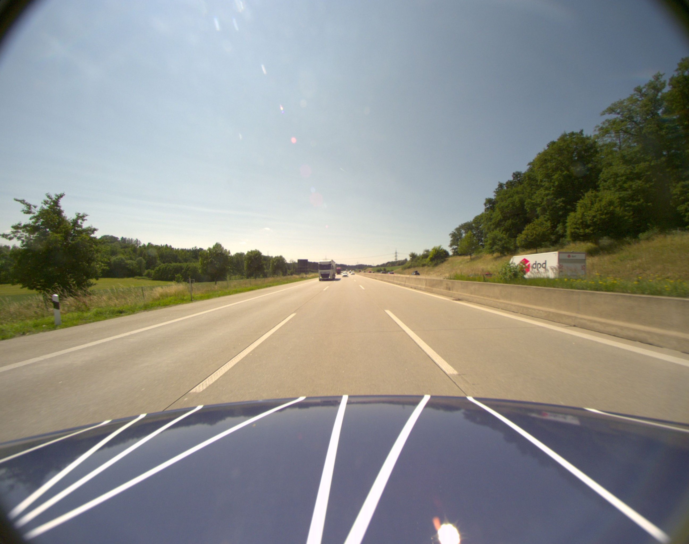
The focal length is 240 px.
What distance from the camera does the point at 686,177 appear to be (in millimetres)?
41063

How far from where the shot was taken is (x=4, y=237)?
55.1 feet

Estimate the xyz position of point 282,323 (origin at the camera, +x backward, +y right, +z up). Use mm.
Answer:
(-8197, -2132, -1638)

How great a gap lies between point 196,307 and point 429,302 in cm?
1197

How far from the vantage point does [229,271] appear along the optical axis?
42.3 m

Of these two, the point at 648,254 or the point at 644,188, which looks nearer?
the point at 648,254

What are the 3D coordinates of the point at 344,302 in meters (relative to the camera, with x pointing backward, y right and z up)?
(-12.95, -0.05, -1.50)

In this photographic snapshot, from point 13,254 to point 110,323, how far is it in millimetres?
15839

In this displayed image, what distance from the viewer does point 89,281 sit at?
19.1 metres

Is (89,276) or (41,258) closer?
(41,258)

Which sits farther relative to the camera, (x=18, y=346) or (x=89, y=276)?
(x=89, y=276)

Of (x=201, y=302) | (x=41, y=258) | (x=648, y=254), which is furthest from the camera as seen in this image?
(x=648, y=254)

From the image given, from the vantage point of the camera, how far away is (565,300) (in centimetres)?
639

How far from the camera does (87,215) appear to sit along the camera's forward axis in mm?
19393

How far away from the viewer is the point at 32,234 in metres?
17.6

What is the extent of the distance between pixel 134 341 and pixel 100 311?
740 cm

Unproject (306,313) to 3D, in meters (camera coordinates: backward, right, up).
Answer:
(-9.89, -1.60, -1.58)

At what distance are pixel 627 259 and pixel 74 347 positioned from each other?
46.0 metres

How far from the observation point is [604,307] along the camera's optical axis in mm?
5444

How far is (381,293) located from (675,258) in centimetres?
3174

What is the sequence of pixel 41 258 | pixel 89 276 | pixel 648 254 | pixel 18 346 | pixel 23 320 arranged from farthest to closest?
pixel 648 254 > pixel 89 276 > pixel 41 258 > pixel 23 320 > pixel 18 346

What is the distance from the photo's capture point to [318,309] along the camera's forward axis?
35.1ft

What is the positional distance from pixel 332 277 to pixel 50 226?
33264 millimetres
